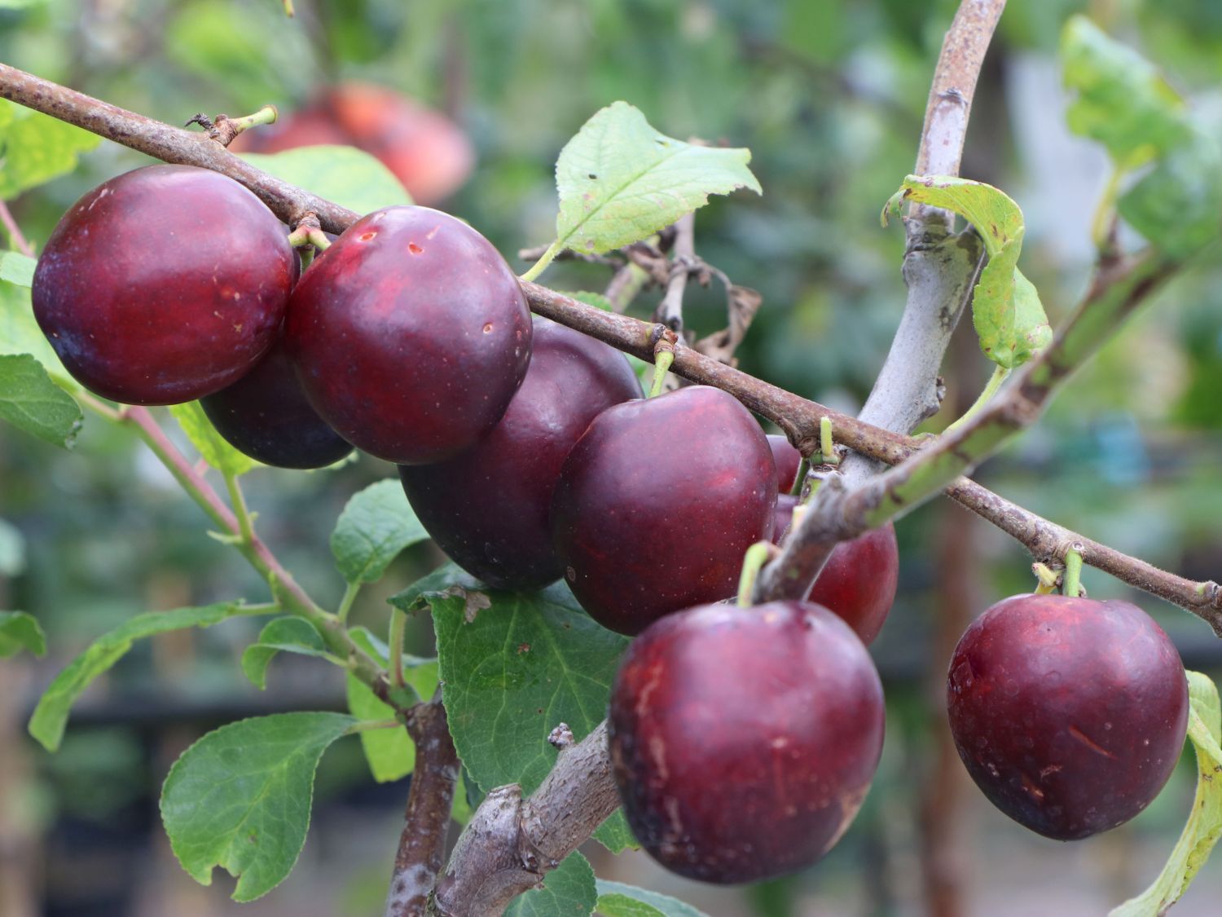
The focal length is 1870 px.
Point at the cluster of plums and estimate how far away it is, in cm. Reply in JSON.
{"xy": [598, 516], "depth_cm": 31.3}
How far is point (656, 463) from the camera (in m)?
0.311
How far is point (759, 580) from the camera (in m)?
0.279
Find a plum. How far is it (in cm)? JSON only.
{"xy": [745, 738], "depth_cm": 26.7}
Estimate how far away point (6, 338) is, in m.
0.399
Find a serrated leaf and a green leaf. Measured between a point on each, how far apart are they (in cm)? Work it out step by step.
Serrated leaf: at (515, 672), depth ≈ 35.2 cm
Green leaf: at (110, 655), depth ≈ 41.9 cm
Difference across the image ≈ 9.4 cm
Depth difference = 41.9 - 35.2 = 6.7 cm
Distance = √(difference across the image² + depth difference²) = √(9.4² + 6.7²) = 11.5 cm
